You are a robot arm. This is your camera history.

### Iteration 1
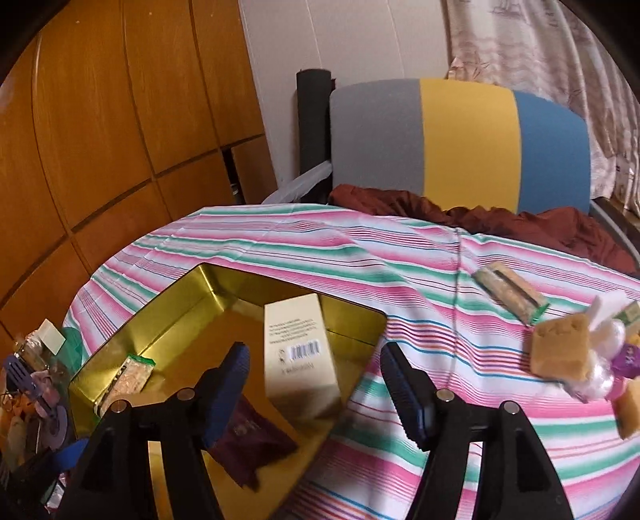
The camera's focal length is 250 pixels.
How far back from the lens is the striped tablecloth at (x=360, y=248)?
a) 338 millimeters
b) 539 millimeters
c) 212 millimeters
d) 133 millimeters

a

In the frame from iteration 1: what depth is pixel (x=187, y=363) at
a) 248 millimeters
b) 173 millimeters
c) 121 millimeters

a

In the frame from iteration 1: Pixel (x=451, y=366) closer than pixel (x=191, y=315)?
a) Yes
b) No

a


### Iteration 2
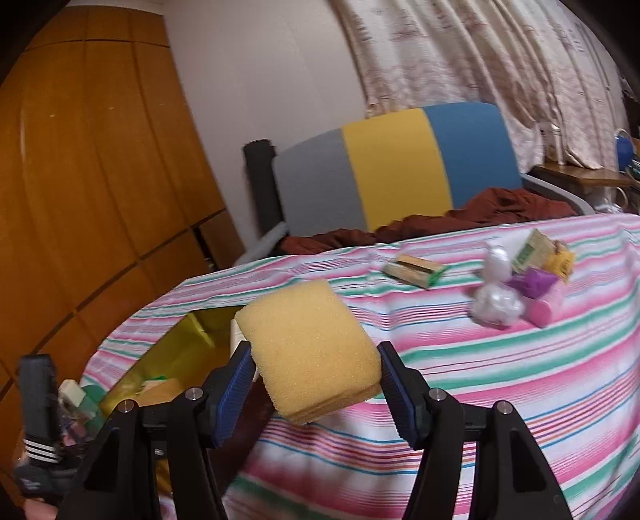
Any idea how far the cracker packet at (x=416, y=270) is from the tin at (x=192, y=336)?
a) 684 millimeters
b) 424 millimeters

b

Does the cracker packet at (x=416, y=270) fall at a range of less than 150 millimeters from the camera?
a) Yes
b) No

b

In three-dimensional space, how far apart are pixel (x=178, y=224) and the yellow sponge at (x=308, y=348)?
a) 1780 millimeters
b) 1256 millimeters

b


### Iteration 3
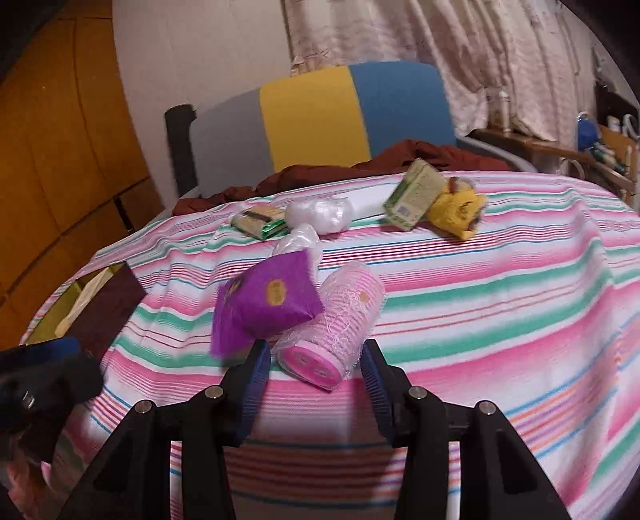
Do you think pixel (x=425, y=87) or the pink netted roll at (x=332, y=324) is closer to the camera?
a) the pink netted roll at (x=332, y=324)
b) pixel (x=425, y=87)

a

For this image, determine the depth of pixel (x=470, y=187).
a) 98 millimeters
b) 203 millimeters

b

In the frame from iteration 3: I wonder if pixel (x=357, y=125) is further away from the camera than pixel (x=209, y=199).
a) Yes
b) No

a


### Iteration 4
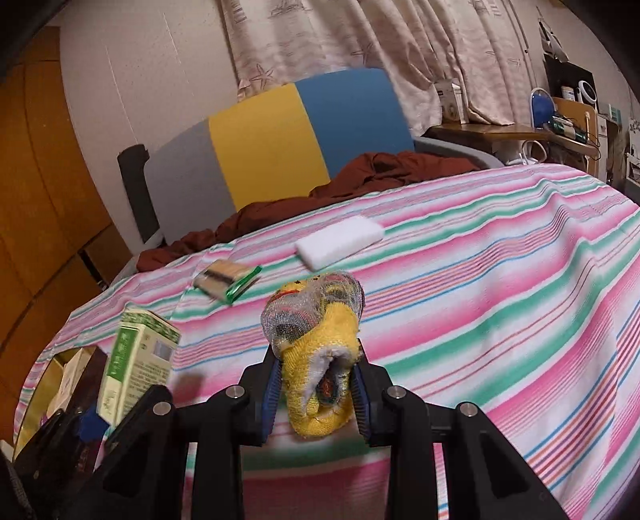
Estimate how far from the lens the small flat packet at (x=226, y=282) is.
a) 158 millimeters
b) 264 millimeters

b

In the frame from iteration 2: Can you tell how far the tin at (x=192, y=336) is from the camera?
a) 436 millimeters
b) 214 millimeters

a

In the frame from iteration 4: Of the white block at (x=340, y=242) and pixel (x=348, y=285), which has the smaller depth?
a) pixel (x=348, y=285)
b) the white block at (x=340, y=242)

a

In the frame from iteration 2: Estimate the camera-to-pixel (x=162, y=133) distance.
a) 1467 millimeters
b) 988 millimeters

b

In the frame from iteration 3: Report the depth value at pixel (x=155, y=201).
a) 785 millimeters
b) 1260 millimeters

b

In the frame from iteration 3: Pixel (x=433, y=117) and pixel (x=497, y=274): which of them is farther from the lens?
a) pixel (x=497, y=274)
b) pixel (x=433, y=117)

b

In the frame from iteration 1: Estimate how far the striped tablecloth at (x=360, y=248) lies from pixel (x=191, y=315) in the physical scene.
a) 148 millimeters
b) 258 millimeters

b

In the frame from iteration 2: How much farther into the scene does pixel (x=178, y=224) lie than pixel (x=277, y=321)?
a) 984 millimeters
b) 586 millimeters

a

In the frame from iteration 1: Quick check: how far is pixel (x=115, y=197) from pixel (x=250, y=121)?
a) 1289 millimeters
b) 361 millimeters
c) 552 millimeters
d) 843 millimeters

d

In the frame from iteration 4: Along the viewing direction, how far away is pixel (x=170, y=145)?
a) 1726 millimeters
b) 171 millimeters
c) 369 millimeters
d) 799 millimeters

d

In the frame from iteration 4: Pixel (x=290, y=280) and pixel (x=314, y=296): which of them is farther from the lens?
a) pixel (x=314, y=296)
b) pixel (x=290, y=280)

b

